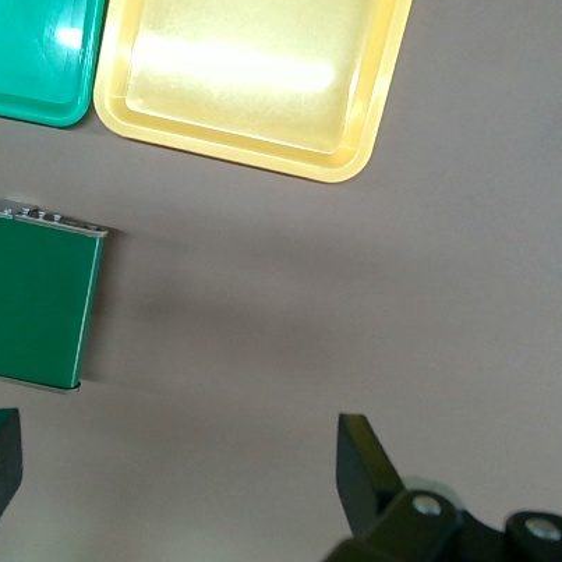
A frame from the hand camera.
Please estimate how far the tray at column 258, row 10 lies ahead of the gripper tips along its pointing axis. In mm, please.
373 mm
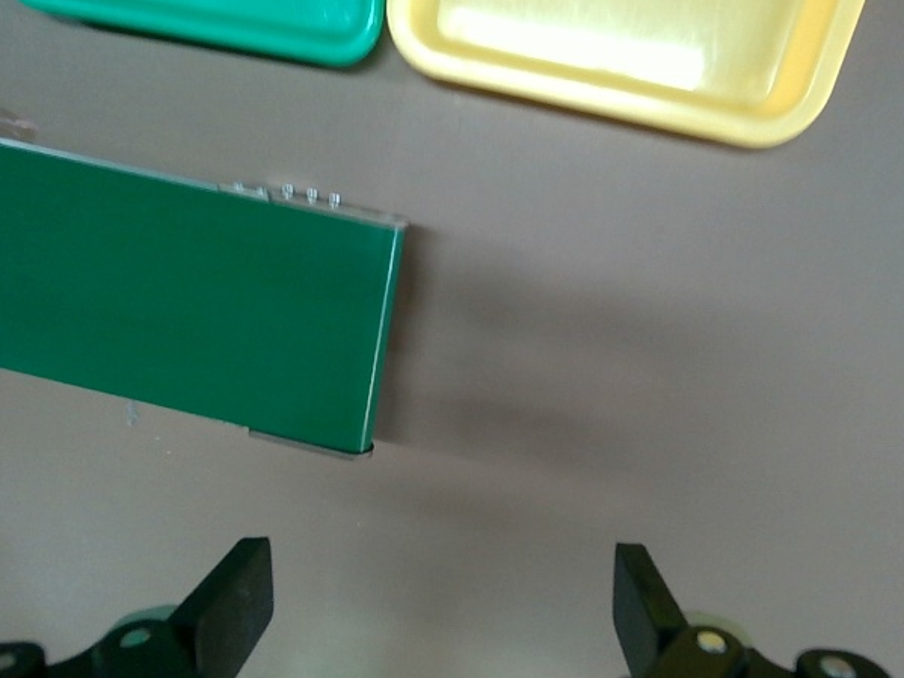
Please estimate how far the tray at column 732, row 61 lies ahead of the gripper tips along its pointing axis. In mm, please.
218 mm
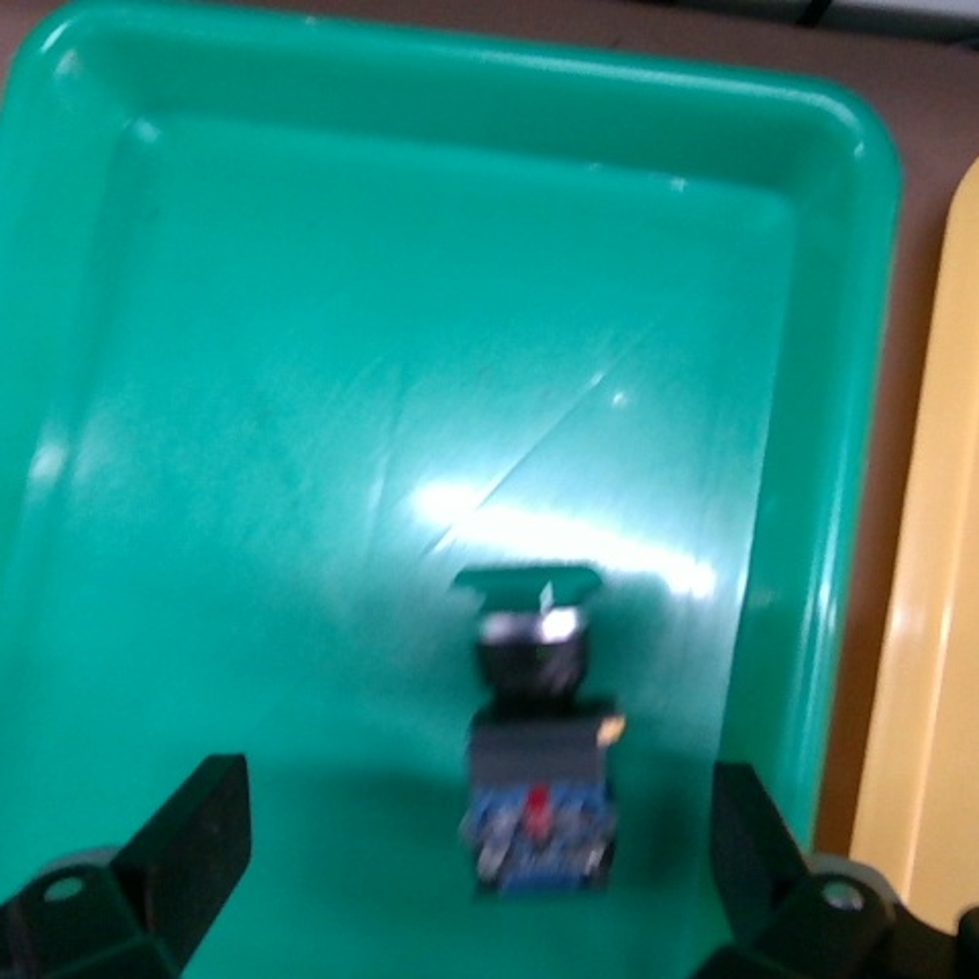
Please estimate how far the tray at column 337, row 315 lies ahead of the gripper tips along its pointing axis. In mm, please.
85 mm
